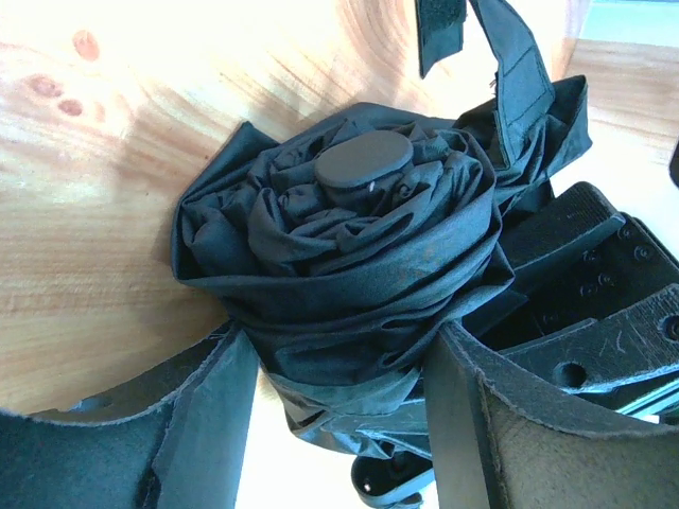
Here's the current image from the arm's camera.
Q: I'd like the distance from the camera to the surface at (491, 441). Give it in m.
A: 0.076 m.
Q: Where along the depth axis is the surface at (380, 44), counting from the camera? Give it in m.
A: 0.169 m.
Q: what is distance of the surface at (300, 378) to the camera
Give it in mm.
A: 122 mm.
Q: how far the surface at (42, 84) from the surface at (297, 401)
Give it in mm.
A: 106 mm.
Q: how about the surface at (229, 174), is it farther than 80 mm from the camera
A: Yes.
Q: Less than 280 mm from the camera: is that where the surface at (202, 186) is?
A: Yes.
